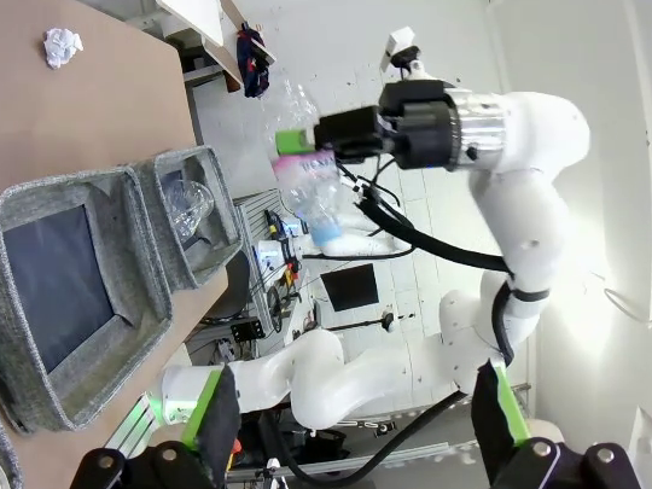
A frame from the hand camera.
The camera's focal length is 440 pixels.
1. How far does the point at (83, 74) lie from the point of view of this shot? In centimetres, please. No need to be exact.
The camera is 55 cm from the point at (83, 74).
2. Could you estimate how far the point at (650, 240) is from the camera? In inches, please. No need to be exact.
Around 69 in.
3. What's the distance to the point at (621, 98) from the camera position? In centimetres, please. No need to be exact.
I'd say 175 cm.
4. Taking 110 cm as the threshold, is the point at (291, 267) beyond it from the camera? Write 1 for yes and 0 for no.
1
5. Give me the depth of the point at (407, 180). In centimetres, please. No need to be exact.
Around 338 cm.
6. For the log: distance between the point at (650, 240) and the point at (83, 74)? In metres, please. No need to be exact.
~2.30 m
